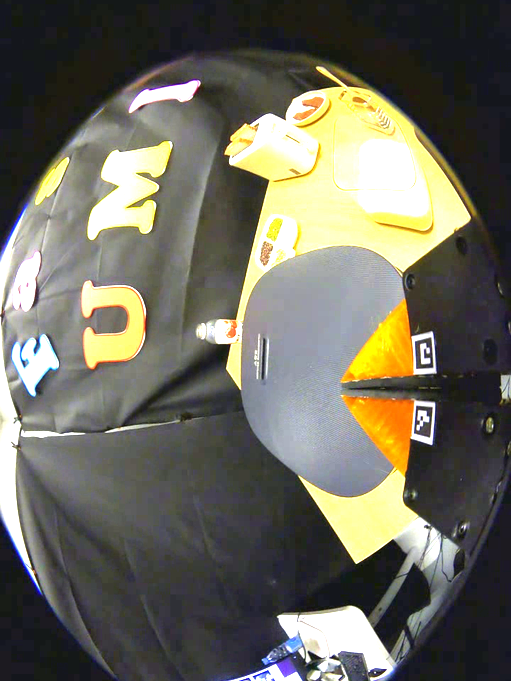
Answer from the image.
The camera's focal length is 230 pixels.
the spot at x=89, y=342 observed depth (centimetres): 56.3
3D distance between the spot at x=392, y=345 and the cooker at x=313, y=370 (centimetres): 8.9
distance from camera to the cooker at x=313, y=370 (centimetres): 17.3
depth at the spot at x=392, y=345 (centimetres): 9.0
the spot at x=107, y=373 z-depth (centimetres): 61.8
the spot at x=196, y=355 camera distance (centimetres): 73.2
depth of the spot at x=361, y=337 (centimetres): 13.6
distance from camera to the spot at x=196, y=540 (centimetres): 50.0
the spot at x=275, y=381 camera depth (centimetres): 21.4
